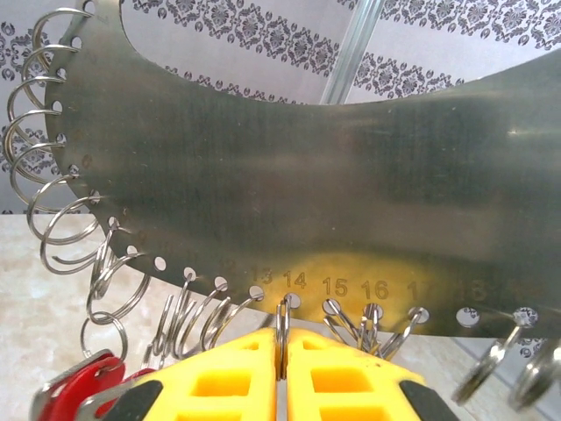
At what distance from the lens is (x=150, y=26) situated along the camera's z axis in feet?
1.680

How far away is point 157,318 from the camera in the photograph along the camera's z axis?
15.68 inches

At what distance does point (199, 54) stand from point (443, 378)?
0.616 meters

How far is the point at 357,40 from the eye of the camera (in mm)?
717

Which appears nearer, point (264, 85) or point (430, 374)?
point (430, 374)

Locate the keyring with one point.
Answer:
(282, 342)

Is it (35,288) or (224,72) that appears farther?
(224,72)

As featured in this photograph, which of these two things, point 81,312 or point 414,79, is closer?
point 81,312

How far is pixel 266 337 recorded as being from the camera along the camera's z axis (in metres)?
0.083

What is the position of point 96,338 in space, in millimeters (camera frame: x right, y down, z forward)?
(-188, 127, 349)

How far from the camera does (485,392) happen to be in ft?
1.530

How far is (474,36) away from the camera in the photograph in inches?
22.17

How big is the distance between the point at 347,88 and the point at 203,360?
76.9cm

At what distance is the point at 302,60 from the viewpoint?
0.691 m

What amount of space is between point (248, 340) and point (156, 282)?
40.5 centimetres

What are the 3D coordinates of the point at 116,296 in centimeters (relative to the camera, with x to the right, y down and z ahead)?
(-19.5, 9.8, 40.6)

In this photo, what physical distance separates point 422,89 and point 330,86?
0.204 metres

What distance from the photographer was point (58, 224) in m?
0.491
